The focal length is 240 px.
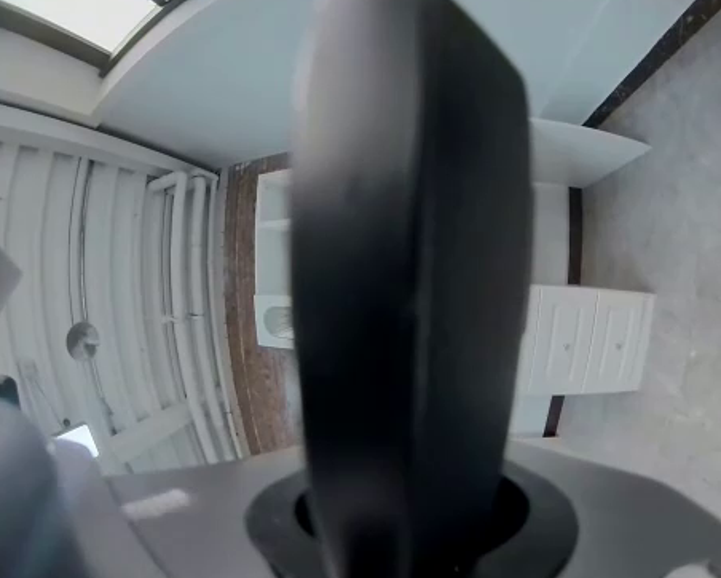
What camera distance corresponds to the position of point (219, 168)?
6.107 ft

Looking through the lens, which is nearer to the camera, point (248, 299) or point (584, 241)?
point (584, 241)

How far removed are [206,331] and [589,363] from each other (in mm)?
2312

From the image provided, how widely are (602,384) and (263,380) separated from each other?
2153 millimetres

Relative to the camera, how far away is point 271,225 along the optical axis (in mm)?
1390

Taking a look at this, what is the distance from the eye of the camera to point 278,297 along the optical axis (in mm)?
1350

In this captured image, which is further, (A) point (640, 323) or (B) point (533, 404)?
(B) point (533, 404)

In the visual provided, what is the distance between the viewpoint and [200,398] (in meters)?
1.668

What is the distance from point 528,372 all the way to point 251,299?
1849 millimetres

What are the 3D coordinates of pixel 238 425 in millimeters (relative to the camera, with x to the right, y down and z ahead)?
(-1204, 1238, 2046)

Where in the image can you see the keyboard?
(405, 265)

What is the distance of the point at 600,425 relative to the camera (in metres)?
0.670

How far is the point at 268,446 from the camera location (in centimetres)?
195.5

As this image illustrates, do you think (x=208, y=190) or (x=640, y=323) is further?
(x=208, y=190)

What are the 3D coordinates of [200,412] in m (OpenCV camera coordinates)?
(-1.254, 0.884, 1.604)

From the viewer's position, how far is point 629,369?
506 mm

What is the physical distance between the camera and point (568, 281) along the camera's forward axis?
1036mm

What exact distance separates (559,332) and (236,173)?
2.308 m
